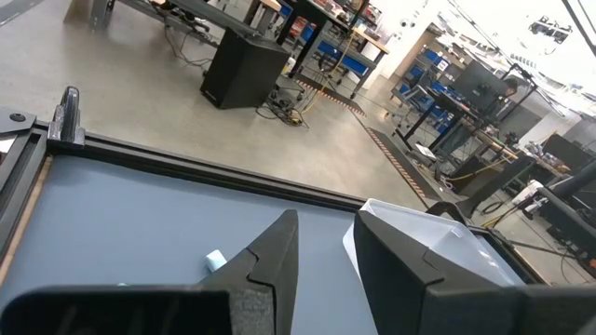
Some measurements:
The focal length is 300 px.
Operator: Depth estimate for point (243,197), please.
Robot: approx. 0.356 m
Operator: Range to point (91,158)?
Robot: approx. 0.283 m
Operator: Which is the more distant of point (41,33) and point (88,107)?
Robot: point (41,33)
